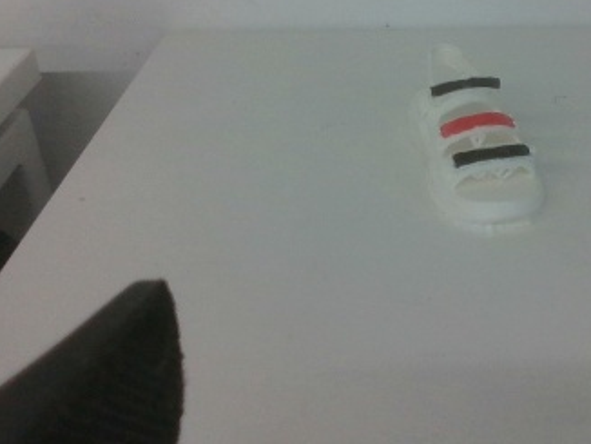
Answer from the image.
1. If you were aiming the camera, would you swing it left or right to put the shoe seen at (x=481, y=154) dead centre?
right
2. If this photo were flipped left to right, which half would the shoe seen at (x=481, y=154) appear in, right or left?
left
